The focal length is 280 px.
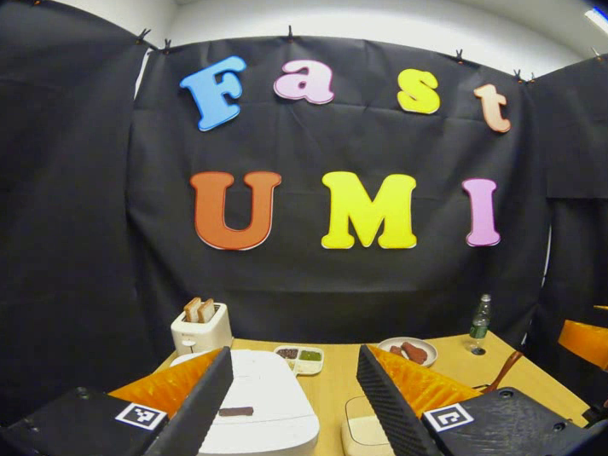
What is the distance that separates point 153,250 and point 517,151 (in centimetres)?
144.8

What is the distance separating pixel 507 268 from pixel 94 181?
1.499 metres

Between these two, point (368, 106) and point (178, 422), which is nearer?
point (178, 422)

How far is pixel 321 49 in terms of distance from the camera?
0.842m

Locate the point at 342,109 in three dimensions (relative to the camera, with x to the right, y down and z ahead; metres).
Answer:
(0.133, -0.473, 0.868)

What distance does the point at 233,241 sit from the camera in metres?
0.889

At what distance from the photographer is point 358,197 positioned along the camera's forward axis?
0.889 m

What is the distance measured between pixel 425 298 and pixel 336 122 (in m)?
0.790

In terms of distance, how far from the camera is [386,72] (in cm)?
84.2

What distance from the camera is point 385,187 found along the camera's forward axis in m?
0.887

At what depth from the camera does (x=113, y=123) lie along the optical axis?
71.0cm

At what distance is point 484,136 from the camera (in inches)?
32.64

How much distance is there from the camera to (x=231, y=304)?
34.71 inches

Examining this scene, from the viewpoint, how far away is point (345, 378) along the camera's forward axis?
0.595 meters

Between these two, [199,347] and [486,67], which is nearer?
[199,347]

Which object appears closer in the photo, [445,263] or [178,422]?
[178,422]

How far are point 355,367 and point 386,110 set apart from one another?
94.9 centimetres

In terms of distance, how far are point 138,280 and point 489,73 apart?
1.733 metres

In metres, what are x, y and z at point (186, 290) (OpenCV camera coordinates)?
(-0.418, 0.249, 0.878)

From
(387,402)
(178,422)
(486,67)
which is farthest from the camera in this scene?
(486,67)

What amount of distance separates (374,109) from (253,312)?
912 mm

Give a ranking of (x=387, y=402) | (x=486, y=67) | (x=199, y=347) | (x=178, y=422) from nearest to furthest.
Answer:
1. (x=178, y=422)
2. (x=387, y=402)
3. (x=199, y=347)
4. (x=486, y=67)

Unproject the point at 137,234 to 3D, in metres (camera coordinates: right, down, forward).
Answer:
(-0.599, 0.025, 0.851)
